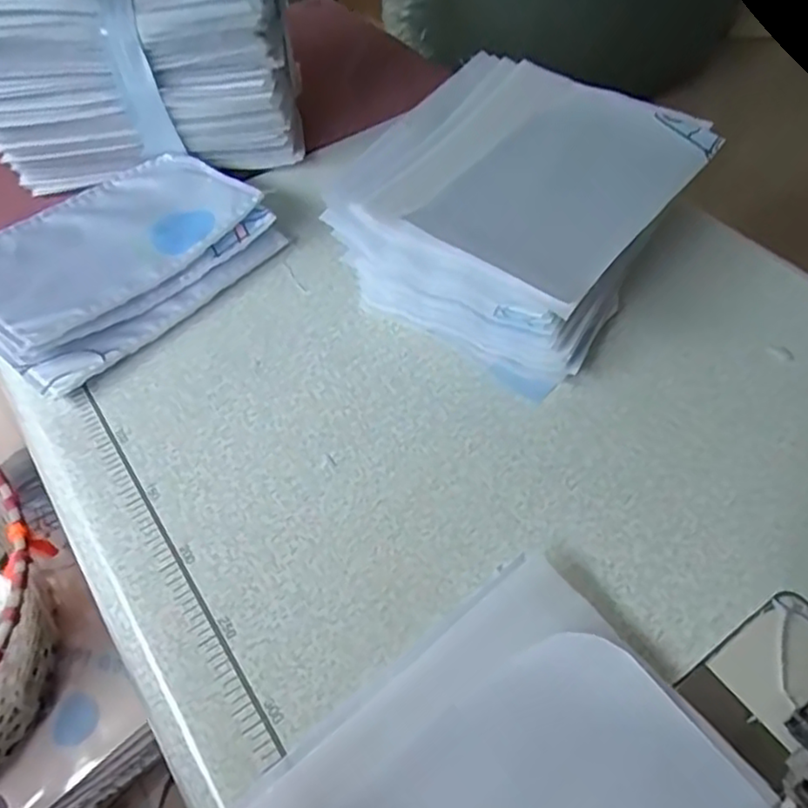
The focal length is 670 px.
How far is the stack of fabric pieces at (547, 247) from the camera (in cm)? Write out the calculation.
Endpoints: (684, 112), (510, 386)
Actual size ≈ 23.6 cm
Apparent size = √((684 − 510)² + (386 − 112)²) = 325 px
Distance = focal length × actual size / apparent size = 670 × 23.6 / 325 = 48.7 cm
